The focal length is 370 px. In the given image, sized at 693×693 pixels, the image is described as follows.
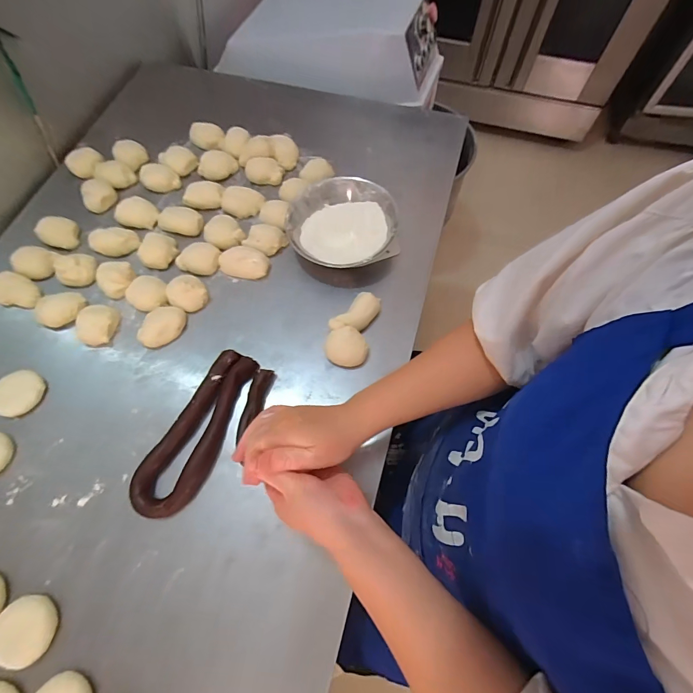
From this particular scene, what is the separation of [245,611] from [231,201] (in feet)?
2.153

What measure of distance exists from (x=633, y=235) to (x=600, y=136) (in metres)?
2.082

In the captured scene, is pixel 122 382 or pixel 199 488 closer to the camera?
pixel 199 488

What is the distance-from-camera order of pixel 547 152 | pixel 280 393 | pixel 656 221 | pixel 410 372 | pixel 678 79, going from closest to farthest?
1. pixel 656 221
2. pixel 410 372
3. pixel 280 393
4. pixel 678 79
5. pixel 547 152

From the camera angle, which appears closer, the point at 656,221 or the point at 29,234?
the point at 656,221

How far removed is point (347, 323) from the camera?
0.582m

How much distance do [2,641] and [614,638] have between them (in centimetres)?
61.5

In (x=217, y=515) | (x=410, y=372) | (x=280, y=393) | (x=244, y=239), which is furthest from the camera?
(x=244, y=239)

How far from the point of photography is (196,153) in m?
0.769

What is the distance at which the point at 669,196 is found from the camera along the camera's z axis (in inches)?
9.55

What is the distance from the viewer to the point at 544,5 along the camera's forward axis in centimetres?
146.3

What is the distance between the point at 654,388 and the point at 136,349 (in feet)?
2.117

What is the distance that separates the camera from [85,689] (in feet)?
1.379

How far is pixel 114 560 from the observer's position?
0.481 m

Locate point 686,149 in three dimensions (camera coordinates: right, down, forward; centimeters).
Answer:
(156.1, -90.4, 172.1)

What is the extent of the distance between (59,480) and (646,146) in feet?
7.969

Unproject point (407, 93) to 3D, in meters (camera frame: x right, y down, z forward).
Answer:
(0.157, -0.648, 0.959)

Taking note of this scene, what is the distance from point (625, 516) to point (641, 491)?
0.048 feet

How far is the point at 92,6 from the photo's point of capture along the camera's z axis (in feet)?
2.435

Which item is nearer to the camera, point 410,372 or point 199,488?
point 410,372

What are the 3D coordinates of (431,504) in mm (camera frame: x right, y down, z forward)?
(96, 178, 423)

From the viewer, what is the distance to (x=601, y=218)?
11.37 inches

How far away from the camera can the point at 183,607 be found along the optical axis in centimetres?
46.7
